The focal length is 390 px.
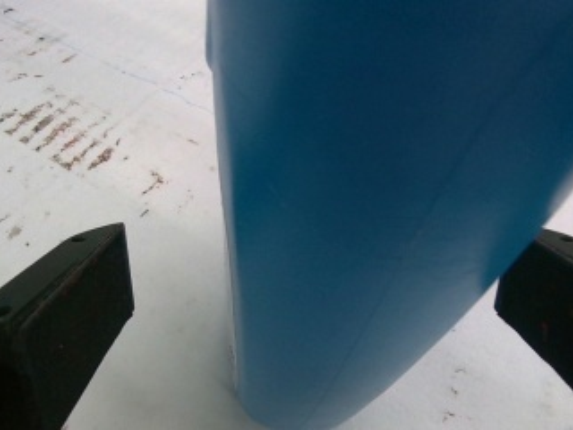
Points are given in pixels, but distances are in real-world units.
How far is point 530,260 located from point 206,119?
187mm

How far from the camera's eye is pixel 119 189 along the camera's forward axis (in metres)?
0.192

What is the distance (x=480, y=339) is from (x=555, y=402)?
0.109 ft

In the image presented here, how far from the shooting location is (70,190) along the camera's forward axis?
0.620ft

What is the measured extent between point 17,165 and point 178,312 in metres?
0.120

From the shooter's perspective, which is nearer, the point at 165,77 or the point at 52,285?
the point at 52,285

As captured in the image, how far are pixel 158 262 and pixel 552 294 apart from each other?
0.472 feet

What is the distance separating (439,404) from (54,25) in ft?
1.067

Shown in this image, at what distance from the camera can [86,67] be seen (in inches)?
9.65

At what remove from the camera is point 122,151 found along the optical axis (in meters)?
0.207

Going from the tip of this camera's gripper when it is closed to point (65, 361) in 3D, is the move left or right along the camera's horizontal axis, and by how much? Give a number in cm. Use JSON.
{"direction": "left", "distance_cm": 4.4}

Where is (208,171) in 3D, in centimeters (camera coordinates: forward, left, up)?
(20.4, 4.1, 2.3)

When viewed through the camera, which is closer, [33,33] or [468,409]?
[468,409]

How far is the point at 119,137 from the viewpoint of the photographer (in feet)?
0.699

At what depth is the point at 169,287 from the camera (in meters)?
0.165

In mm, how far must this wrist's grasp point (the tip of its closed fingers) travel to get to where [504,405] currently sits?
108

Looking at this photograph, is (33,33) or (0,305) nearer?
(0,305)

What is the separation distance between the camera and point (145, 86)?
9.43 inches

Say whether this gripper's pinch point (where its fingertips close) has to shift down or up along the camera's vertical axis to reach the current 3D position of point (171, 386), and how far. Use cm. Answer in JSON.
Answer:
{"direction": "down", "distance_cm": 5.7}

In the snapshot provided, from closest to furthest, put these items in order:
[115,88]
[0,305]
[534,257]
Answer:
[0,305], [534,257], [115,88]

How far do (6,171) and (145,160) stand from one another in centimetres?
6.9

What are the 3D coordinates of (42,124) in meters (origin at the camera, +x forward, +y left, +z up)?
(0.213, 0.137, 0.051)

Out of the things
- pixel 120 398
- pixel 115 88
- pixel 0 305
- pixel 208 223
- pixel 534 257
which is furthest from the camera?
pixel 115 88

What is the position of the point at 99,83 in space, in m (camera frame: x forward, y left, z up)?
(0.237, 0.116, 0.082)

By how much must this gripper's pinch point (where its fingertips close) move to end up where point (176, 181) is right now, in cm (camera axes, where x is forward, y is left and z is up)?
(8.6, 6.3, 2.3)

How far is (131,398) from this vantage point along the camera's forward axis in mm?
139

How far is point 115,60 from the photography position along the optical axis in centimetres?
25.3
